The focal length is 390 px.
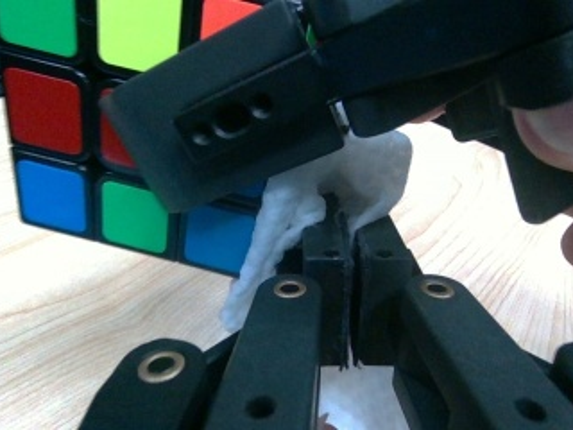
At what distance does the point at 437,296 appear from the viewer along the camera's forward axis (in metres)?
0.080

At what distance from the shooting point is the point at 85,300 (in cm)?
20.2

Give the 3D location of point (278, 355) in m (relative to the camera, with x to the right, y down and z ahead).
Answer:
(-0.001, 0.023, 0.065)

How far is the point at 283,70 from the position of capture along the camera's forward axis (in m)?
0.045

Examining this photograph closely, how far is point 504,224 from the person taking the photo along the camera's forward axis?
0.288m

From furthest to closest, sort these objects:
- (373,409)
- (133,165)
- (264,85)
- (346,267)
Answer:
(373,409) > (346,267) > (133,165) > (264,85)

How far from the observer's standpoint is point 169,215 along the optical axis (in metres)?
0.070

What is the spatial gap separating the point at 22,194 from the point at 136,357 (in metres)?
0.036

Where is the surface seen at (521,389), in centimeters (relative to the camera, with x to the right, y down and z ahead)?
(3.5, 2.6, 5.6)

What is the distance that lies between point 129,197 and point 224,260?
2.1 centimetres

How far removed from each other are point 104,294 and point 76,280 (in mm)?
20

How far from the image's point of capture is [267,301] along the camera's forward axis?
3.11 inches

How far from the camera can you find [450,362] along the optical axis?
0.063m

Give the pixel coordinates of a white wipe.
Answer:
[328, 189]

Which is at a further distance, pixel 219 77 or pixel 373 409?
pixel 373 409

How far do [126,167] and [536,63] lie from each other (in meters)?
0.059

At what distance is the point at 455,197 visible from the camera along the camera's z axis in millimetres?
310

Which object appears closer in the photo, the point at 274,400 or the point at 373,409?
the point at 274,400
